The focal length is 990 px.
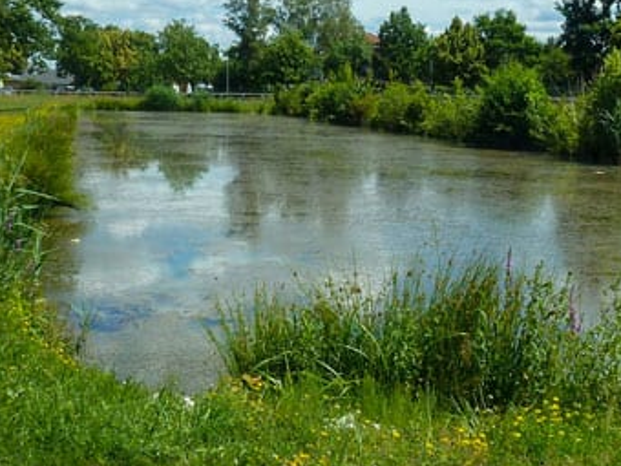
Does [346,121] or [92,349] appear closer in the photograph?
[92,349]

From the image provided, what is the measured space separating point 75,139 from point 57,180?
20.8 m

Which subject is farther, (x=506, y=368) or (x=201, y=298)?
(x=201, y=298)

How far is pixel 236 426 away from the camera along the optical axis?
472 centimetres

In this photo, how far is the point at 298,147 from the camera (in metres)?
34.0

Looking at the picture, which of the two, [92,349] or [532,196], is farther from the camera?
[532,196]

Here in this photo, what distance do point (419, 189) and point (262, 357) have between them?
14.1m

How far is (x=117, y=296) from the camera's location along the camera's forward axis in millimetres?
9760

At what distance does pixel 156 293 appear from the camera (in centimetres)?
990

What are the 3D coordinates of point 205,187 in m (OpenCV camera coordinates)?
(-2.12, -0.93, 20.35)

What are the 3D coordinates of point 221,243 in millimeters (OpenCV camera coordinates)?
(-1137, 140, 12944)

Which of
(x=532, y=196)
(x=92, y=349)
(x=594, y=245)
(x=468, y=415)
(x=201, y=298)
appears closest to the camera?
(x=468, y=415)

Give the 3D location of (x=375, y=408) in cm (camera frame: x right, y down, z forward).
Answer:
(36, 96, 546)

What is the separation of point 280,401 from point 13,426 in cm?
134

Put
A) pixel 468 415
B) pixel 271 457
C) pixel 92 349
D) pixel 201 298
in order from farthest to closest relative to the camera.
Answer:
pixel 201 298
pixel 92 349
pixel 468 415
pixel 271 457

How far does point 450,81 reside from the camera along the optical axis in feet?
217

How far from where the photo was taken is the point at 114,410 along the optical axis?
16.3 feet

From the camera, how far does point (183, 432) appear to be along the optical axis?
4.60 metres

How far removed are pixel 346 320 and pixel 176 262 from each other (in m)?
5.37

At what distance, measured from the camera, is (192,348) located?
778cm

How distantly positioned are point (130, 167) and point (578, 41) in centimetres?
3699

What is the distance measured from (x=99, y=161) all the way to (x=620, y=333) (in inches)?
865

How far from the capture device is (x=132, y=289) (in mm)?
10114
